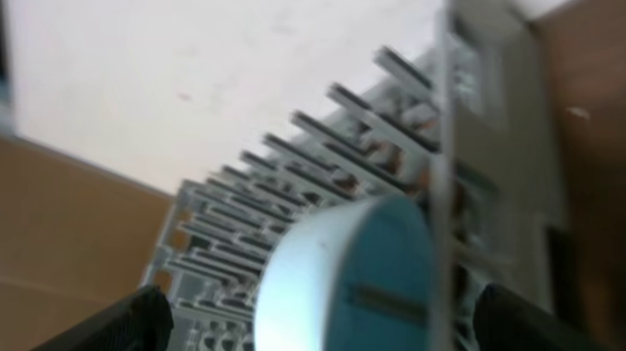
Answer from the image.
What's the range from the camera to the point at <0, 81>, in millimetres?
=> 520 millimetres.
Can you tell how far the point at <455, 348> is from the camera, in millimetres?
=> 123 millimetres.
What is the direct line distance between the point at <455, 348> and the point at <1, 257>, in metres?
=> 0.694 metres.
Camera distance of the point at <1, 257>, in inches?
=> 22.2 inches.
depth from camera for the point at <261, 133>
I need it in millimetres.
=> 474 millimetres.
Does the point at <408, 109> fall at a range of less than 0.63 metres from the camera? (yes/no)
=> Yes.
